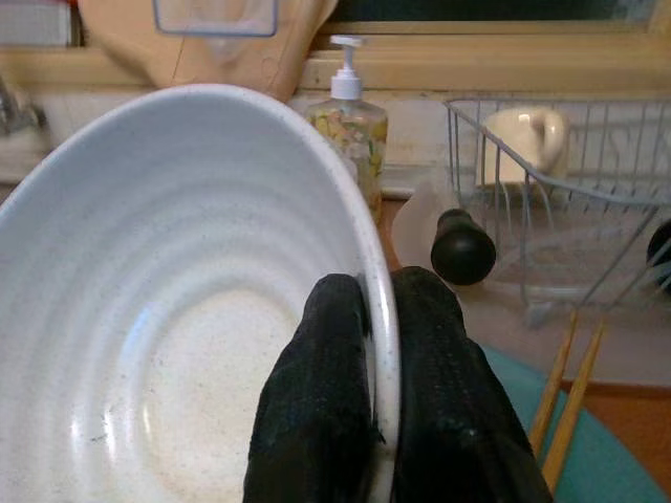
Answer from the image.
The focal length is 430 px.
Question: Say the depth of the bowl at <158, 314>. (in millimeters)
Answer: About 161mm.

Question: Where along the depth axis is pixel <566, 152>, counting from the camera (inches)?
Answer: Somewhere near 14.6in.

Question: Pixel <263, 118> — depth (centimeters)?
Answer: Approximately 10.6cm.

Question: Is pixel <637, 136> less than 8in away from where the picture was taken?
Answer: No.

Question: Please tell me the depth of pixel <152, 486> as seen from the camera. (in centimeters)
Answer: The depth is 13.5cm.

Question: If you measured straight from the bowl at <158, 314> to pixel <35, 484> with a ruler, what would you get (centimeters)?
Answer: That's roughly 6.4cm.

